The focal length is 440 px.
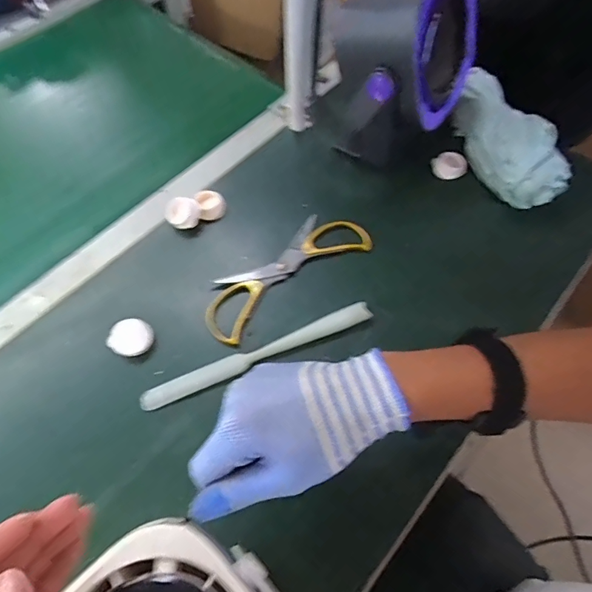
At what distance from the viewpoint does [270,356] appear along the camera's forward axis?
1.440 ft

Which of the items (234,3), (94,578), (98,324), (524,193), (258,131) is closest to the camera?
(94,578)

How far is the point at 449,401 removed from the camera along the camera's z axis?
0.959 feet

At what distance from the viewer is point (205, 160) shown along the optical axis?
0.57 m

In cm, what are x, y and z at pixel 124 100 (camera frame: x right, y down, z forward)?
(-27.7, -31.5, 70.6)

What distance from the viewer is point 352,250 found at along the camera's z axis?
48.9cm

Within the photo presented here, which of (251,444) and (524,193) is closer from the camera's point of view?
(251,444)

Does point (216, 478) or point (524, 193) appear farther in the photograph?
point (524, 193)

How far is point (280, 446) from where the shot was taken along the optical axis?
273 millimetres

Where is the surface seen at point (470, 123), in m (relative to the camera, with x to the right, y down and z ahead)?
(0.220, -0.218, 0.554)

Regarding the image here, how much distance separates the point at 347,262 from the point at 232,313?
0.14 meters

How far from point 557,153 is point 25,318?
1.956 ft

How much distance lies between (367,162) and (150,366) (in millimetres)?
354

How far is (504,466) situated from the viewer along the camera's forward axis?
565 mm

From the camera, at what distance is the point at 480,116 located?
55.4 centimetres

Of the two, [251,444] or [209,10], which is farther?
[209,10]

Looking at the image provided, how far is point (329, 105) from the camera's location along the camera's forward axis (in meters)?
0.61

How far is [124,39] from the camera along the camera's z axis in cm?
72.2

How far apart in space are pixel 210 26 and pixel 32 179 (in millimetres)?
583

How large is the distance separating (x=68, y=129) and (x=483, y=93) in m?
0.60

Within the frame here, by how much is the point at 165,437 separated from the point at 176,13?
85.7 cm

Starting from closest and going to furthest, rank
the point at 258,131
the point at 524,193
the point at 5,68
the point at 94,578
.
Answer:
the point at 94,578 → the point at 524,193 → the point at 258,131 → the point at 5,68

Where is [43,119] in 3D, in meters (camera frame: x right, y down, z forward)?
(-0.384, -0.269, 0.668)
